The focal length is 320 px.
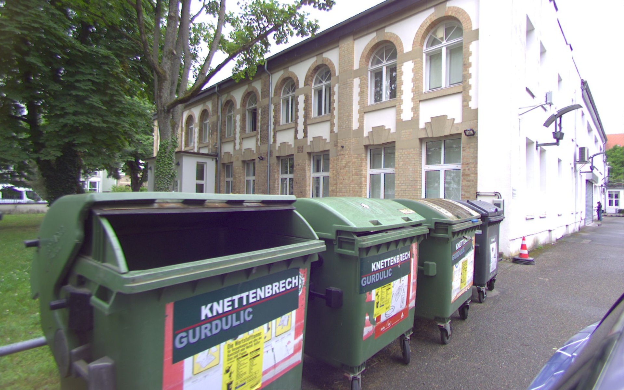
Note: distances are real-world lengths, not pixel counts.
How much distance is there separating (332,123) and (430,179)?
4.23 m

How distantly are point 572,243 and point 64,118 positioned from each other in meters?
18.6

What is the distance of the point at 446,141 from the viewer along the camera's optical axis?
33.1 feet

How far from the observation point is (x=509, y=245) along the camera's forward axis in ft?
26.6

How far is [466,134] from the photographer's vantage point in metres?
9.05

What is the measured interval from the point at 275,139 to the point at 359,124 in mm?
4854

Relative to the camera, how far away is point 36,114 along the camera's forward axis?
1621 cm

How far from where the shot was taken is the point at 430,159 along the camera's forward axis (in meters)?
10.5

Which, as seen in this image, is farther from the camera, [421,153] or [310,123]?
[310,123]

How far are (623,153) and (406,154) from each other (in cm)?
8672

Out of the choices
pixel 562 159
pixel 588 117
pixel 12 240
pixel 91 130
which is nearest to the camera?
pixel 12 240

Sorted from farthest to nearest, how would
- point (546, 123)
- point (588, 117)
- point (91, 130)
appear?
point (588, 117) → point (91, 130) → point (546, 123)

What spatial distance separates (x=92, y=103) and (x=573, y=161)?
2086 cm

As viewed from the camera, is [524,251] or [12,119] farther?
[12,119]

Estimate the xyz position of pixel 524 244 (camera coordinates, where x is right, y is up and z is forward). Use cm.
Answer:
(595, -140, 888)

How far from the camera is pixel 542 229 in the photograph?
10.6 metres

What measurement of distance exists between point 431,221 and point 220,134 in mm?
17113

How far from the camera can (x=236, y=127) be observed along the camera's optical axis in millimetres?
17535

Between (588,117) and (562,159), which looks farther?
(588,117)

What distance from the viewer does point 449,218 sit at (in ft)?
10.1

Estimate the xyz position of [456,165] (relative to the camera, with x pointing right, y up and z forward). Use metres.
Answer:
(4.37, 0.73, 9.51)

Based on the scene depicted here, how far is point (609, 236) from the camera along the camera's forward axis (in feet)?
48.8

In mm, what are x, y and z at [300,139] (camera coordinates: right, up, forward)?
(-335, 2142, 13952)
